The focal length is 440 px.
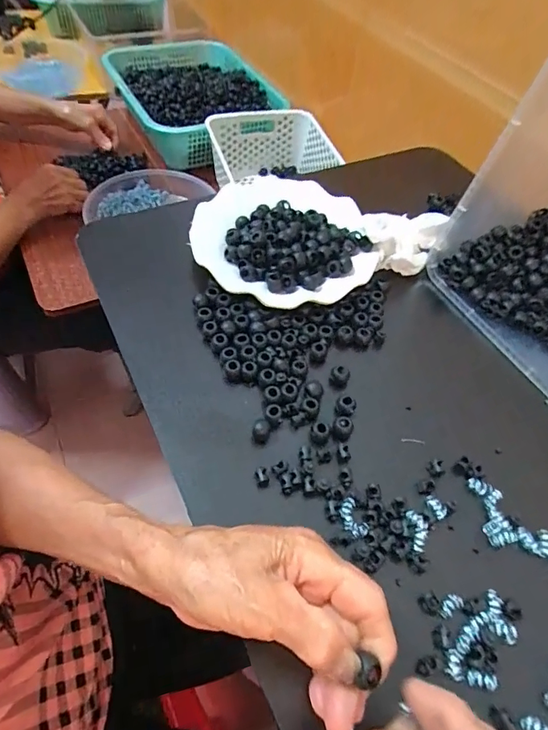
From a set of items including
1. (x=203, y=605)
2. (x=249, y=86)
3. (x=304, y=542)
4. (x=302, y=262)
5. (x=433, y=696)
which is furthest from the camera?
(x=249, y=86)

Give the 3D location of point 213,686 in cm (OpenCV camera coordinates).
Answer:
(-7.9, 42.5, 58.2)

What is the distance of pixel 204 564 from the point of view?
218 mm

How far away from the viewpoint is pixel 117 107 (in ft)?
3.60

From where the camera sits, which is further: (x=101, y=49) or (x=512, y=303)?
(x=101, y=49)

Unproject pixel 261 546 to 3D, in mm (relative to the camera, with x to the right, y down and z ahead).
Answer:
(-6, 94, 227)

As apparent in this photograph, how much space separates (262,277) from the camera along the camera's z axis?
0.41m

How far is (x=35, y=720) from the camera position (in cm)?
29.6

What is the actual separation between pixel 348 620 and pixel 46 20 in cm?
188.4

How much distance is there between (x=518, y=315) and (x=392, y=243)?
131 millimetres

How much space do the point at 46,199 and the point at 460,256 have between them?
2.199ft

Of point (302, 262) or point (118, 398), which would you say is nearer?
point (302, 262)

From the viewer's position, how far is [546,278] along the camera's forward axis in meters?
0.42

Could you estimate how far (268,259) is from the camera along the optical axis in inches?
16.00

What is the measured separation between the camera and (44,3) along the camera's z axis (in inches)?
52.06

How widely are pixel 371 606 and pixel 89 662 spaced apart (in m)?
0.26

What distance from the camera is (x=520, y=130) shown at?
1.141ft

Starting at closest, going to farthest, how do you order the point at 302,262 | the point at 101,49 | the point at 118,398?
1. the point at 302,262
2. the point at 101,49
3. the point at 118,398

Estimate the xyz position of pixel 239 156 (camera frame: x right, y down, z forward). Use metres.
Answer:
(-0.067, -0.403, 0.851)

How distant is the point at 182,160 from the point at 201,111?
0.12 meters

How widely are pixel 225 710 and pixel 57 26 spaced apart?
1841 millimetres

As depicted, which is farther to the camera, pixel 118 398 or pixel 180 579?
pixel 118 398

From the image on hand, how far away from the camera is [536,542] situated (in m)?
0.29
